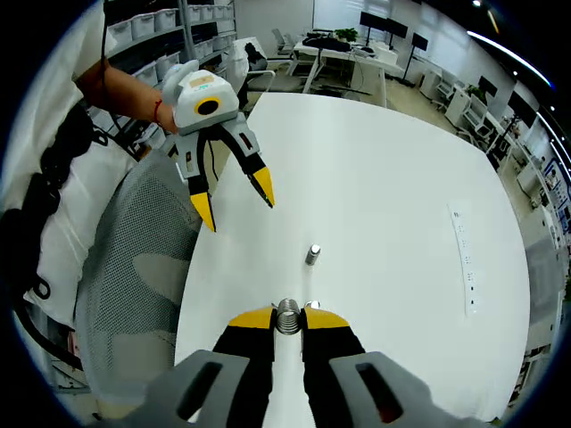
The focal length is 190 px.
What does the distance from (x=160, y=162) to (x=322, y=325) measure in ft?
1.097

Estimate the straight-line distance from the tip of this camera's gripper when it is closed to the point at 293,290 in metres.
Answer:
0.163

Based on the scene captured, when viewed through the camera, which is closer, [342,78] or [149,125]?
[149,125]

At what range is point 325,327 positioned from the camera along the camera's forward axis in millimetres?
80

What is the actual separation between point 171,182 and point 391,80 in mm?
4756

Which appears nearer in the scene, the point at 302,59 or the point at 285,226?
the point at 285,226

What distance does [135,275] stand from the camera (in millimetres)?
230

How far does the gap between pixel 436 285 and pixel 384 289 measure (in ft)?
0.427

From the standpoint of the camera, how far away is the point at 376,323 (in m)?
0.251

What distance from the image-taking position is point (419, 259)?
0.302 m

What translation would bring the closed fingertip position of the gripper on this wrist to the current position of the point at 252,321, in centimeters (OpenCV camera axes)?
(-2.3, -1.0, -3.9)

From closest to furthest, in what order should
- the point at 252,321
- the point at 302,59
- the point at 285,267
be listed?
the point at 252,321 < the point at 285,267 < the point at 302,59

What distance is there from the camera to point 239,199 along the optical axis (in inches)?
14.27

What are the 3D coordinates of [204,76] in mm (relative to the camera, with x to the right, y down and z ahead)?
(-89, -153, 139)

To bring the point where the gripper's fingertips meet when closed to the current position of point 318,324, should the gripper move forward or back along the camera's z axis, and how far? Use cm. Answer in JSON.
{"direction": "back", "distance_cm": 4.1}

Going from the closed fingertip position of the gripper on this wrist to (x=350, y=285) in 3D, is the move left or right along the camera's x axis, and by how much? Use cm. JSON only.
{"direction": "right", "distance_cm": 9.5}

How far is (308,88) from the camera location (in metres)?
1.642

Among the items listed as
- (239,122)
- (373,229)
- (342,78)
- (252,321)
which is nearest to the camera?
(252,321)

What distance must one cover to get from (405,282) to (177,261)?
43.4 cm

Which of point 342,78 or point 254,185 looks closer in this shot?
point 254,185

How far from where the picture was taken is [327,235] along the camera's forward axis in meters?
0.327

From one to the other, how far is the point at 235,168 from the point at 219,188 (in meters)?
0.065

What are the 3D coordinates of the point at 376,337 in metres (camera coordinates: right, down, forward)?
(0.143, 0.190, 0.239)

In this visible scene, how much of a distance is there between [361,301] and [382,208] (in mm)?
195

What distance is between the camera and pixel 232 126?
209 millimetres

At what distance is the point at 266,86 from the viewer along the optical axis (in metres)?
1.392

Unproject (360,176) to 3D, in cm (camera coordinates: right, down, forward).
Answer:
(16.2, -10.2, 39.7)
